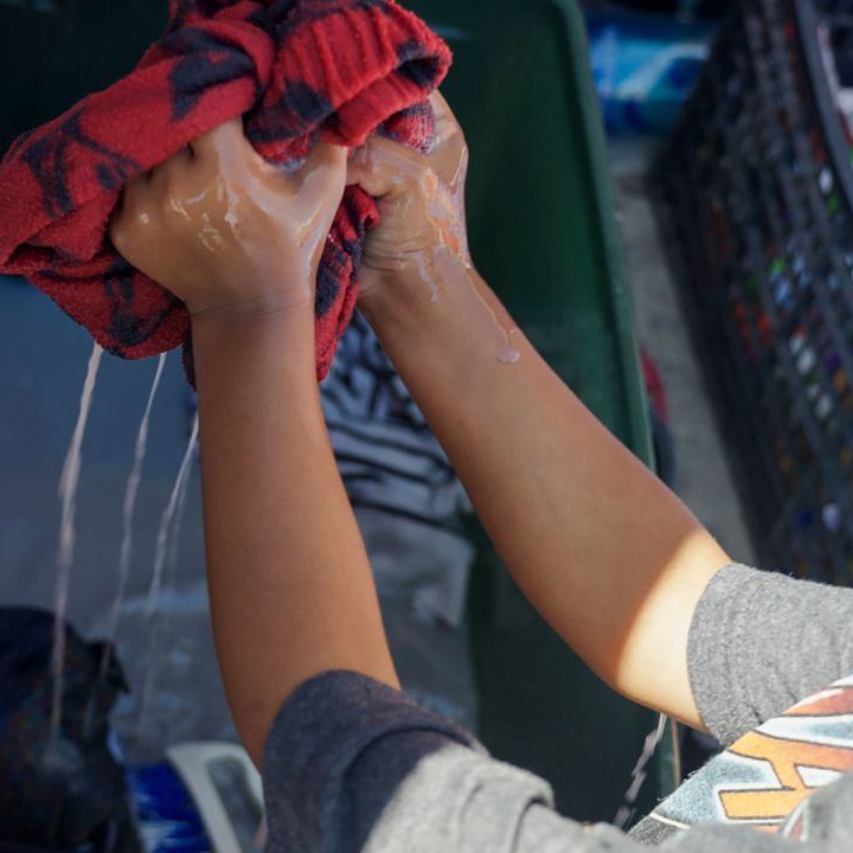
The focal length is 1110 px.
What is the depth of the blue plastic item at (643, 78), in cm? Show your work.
Edges: (587, 29), (716, 29)
Actual size ≈ 18.9 cm
Size in the image = 716 - 587 = 129 px
Distance from the camera = focal length × actual size / size in the image = 1110 × 18.9 / 129 = 162.6 cm
